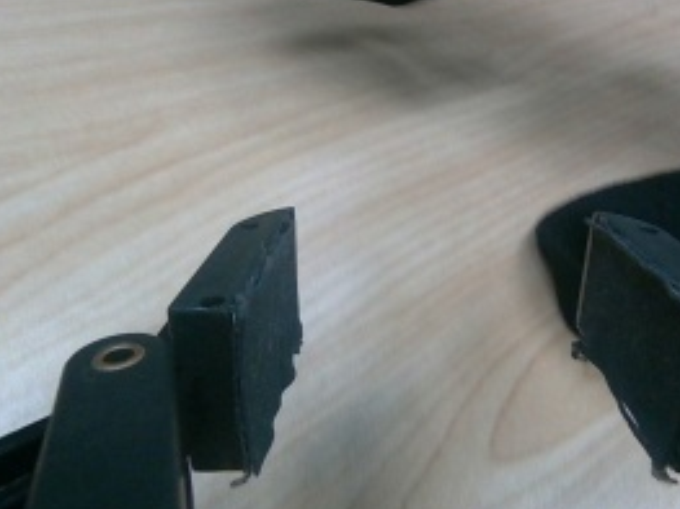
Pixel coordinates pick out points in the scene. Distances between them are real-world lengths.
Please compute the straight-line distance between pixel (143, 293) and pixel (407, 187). 8.7 centimeters
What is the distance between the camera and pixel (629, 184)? 20.6 centimeters
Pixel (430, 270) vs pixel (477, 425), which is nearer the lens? Pixel (477, 425)
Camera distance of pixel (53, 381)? 12.5 centimeters
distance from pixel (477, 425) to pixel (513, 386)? 1.6 centimeters
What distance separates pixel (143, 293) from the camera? 14.2 centimeters
